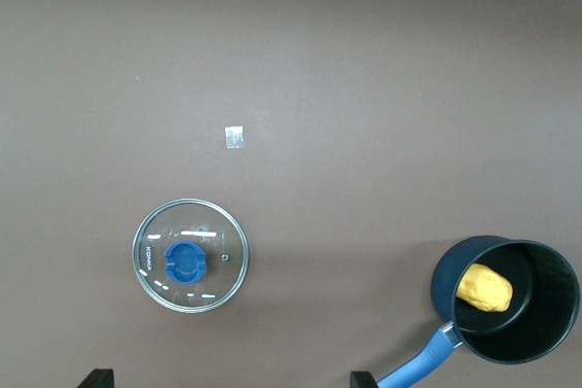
The gripper's maximum opening is 10 centimetres. Is the blue knob too wide to go between the fingers? Return a boolean.
False
On the image's horizontal axis, does the blue handle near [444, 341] fall left or right of the blue knob?
right
quick one: in the image, would the blue knob go down or up to get to the blue handle?
down
